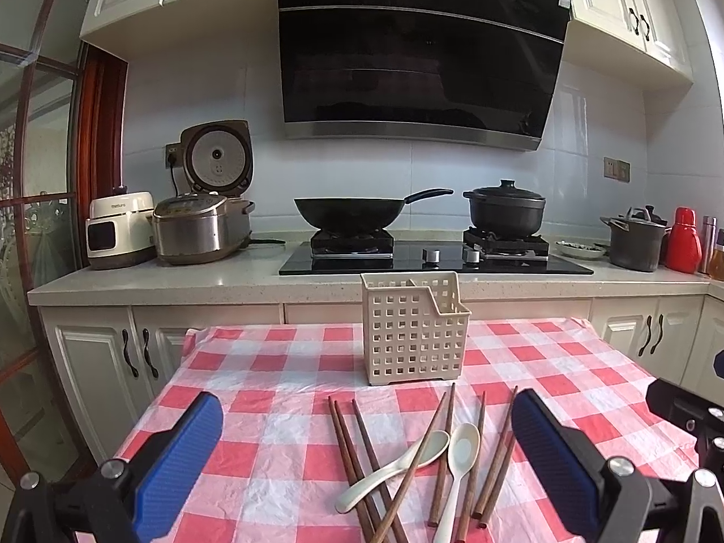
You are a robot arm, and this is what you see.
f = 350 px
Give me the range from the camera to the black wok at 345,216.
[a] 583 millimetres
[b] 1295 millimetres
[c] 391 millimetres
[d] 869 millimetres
d

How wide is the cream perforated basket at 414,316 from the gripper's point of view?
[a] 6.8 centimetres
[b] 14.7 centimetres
b

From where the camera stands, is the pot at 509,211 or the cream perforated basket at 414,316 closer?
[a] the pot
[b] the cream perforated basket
b

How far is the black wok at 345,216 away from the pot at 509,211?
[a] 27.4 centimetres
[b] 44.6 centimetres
b

